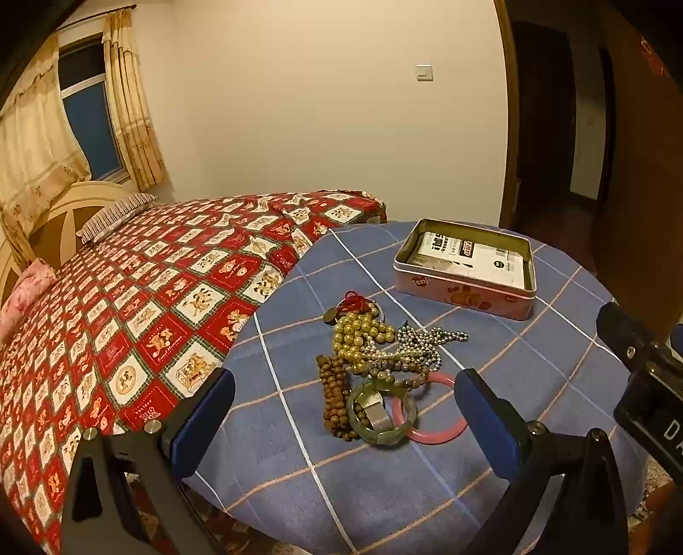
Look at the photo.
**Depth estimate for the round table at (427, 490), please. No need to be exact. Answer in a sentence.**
The depth at the round table at (427, 490) is 16 centimetres.

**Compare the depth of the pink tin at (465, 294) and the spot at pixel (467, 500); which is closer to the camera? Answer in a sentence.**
Of the two, the pink tin at (465, 294) and the spot at pixel (467, 500), the one nearest the camera is the spot at pixel (467, 500).

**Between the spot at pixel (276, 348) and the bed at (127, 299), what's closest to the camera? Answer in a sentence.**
Out of the spot at pixel (276, 348) and the bed at (127, 299), closest to the camera is the spot at pixel (276, 348).

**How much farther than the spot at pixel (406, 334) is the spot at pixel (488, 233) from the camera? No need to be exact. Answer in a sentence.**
Along the optical axis, the spot at pixel (488, 233) is offset behind the spot at pixel (406, 334) by 8 centimetres.

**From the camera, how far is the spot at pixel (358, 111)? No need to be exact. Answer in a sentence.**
The camera is separated from the spot at pixel (358, 111) by 123 centimetres.

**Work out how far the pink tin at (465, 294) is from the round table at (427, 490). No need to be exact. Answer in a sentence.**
Going straight from the pink tin at (465, 294) to the round table at (427, 490) covers 23 centimetres.

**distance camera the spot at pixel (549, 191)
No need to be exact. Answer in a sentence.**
From the lens, the spot at pixel (549, 191) is about 208 centimetres away.

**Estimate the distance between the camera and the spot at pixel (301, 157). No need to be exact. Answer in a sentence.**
In this image, the depth of the spot at pixel (301, 157) is roughly 157 centimetres.

